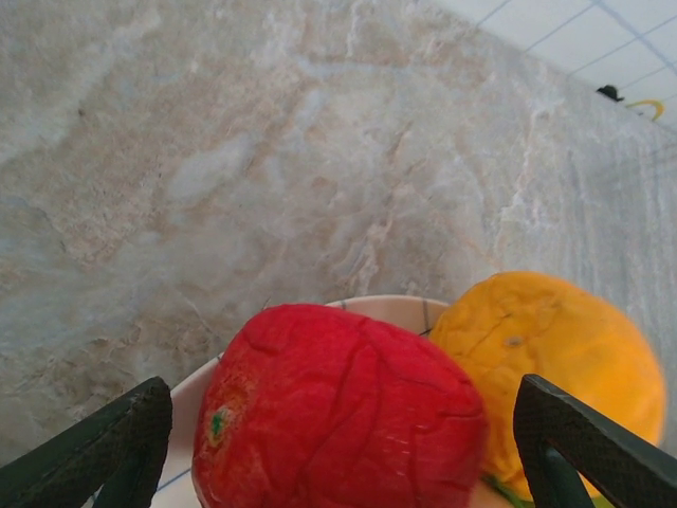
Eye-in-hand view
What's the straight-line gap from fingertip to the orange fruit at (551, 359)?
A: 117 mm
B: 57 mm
B
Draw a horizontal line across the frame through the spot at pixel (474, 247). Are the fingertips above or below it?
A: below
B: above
A
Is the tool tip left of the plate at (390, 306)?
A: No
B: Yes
B
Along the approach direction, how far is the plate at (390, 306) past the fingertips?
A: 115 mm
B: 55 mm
B
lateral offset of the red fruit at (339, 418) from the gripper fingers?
left 1 mm
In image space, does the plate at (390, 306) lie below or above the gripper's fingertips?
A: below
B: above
B
